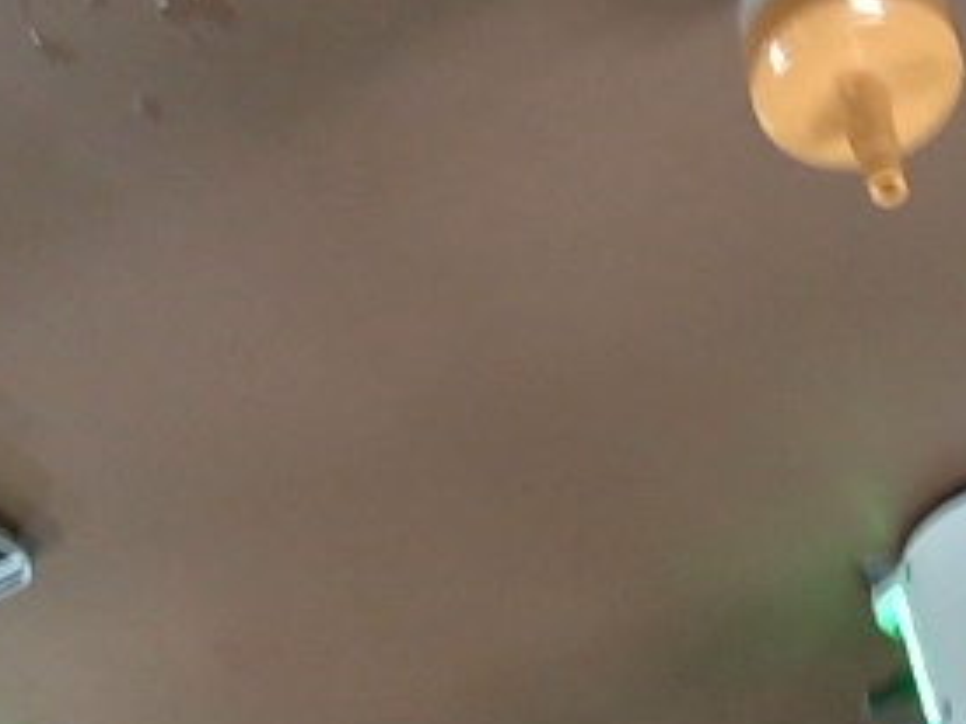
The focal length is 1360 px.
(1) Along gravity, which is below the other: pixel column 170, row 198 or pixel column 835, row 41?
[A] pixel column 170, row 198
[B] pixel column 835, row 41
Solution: A
